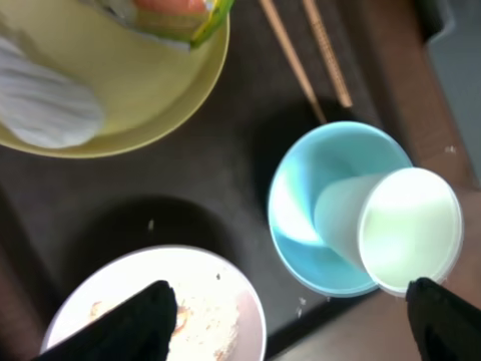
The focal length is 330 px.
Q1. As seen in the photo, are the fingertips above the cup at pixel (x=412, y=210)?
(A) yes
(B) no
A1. B

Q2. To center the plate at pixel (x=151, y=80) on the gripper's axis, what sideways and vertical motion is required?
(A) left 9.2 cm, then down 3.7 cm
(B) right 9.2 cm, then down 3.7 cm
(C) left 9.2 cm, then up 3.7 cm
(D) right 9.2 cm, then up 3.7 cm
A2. C

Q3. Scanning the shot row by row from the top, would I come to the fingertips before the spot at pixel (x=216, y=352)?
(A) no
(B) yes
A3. B

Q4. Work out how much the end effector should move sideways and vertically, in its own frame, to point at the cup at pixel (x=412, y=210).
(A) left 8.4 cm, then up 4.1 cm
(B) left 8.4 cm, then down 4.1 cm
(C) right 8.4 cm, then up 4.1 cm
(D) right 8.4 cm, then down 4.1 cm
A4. D

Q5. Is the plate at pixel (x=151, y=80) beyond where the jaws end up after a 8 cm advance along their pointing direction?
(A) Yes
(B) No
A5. A

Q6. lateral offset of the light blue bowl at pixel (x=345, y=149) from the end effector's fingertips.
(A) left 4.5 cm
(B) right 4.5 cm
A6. B

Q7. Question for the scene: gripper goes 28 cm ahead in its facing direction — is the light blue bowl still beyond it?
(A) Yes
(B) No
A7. B

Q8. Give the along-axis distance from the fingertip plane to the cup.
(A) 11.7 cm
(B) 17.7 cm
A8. A

